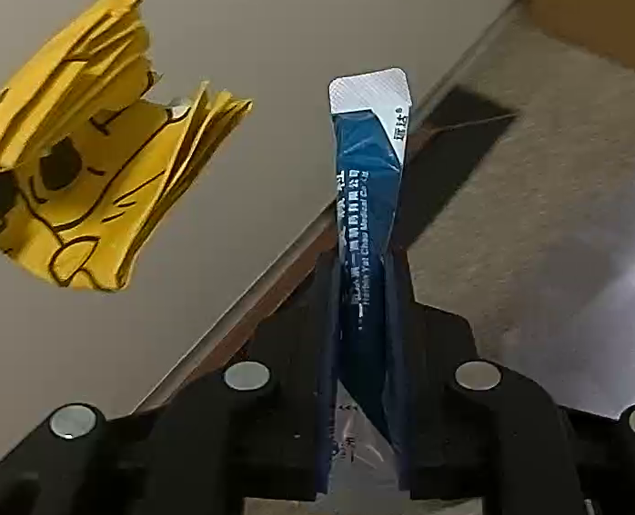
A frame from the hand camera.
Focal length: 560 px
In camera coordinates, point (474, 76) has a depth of 106 cm.
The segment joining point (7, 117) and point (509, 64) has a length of 108 cm.
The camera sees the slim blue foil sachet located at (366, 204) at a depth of 12 cm.
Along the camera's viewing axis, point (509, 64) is 104 cm out.
